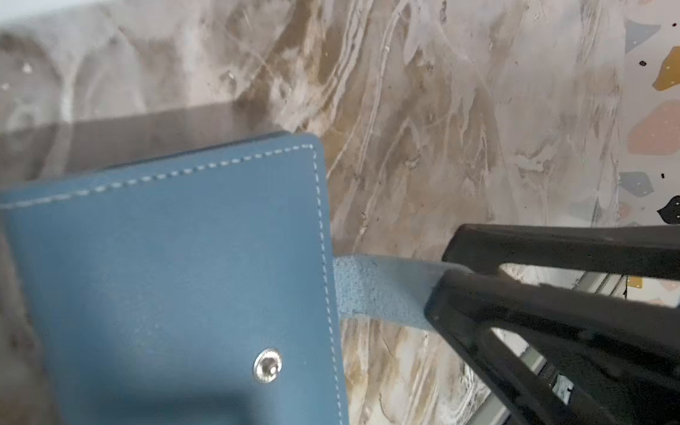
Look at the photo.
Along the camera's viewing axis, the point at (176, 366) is 3in out.
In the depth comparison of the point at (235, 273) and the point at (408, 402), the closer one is the point at (235, 273).
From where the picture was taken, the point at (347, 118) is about 6in away.
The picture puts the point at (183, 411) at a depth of 3in.
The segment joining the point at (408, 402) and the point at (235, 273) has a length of 5in.
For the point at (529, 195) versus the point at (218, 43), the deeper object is the point at (529, 195).
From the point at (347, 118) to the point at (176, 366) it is 4in.
